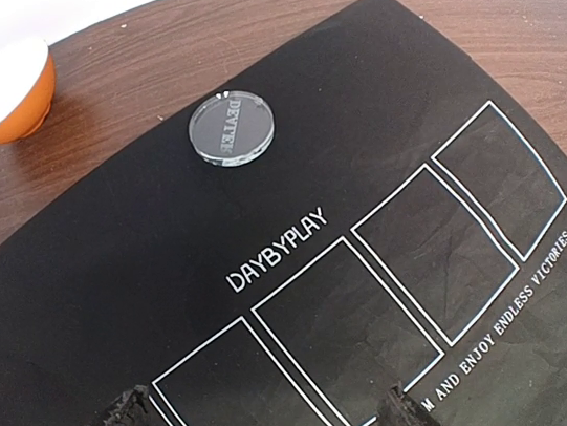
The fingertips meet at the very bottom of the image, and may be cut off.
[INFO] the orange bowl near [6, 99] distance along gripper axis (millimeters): 194
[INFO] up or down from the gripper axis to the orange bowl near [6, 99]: up
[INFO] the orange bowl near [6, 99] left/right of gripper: left
